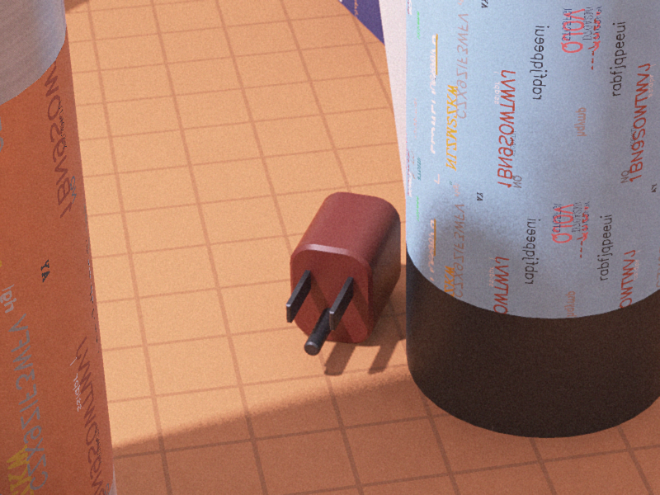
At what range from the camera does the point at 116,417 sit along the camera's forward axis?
21.08 inches

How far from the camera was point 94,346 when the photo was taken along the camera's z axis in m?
0.43

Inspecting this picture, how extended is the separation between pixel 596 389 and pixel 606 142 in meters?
0.08

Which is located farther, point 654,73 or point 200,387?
point 200,387

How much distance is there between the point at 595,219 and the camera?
0.49 metres

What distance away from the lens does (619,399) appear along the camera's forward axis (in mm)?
523

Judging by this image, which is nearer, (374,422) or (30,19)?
(30,19)

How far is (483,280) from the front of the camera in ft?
1.65

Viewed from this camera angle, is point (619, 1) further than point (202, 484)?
No

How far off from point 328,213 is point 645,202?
4.20 inches

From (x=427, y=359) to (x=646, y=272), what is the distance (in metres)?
0.07

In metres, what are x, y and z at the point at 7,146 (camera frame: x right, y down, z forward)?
(-0.062, -0.019, 0.372)

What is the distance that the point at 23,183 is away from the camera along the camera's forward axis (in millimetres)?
379

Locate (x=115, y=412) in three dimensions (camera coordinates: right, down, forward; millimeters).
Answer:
(-60, 46, 537)

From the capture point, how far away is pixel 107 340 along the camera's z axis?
0.57 metres

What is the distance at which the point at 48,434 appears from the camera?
0.41m

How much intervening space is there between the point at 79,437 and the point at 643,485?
16.2cm
